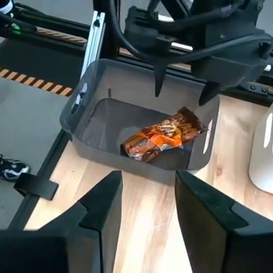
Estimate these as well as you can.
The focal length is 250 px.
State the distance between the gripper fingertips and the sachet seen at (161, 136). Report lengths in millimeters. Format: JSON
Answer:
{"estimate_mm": 239}
